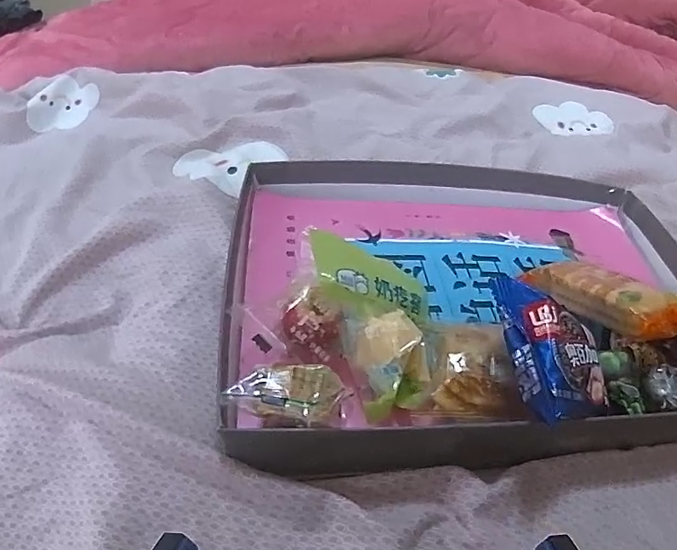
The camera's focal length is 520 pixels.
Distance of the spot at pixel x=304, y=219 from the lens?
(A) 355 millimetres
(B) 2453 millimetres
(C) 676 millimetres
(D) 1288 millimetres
(A)
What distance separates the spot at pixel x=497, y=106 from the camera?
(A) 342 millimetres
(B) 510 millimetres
(B)
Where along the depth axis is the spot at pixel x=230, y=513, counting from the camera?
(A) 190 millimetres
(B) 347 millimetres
(A)
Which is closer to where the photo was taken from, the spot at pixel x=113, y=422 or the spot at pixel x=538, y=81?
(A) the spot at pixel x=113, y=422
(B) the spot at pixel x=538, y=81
(A)
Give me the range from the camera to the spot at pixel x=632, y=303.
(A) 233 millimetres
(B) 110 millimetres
(A)
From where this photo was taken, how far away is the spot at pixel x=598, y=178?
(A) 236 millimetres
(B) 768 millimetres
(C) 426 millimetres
(C)
